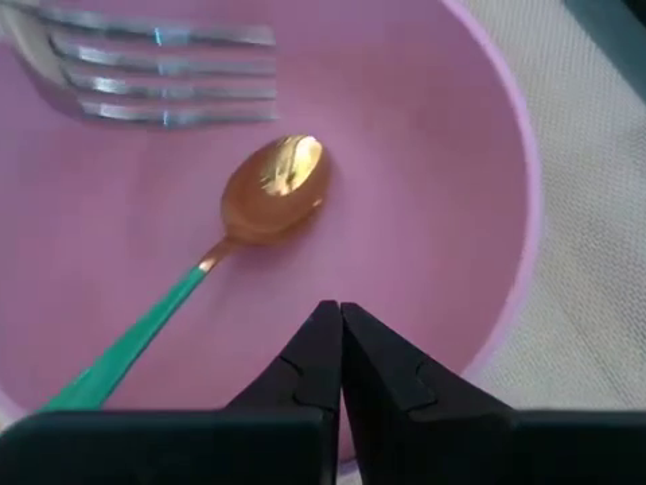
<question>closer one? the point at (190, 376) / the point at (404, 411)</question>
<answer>The point at (404, 411).</answer>
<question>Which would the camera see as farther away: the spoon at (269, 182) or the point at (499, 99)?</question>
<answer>The spoon at (269, 182).</answer>
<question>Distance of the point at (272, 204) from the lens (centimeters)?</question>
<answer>Approximately 15.7 centimetres.</answer>
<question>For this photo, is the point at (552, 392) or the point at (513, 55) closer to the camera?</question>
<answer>The point at (552, 392).</answer>
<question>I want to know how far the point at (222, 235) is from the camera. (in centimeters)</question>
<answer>Approximately 16.5 centimetres.</answer>
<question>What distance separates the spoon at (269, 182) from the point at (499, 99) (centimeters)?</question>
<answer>Approximately 7.8 centimetres.</answer>
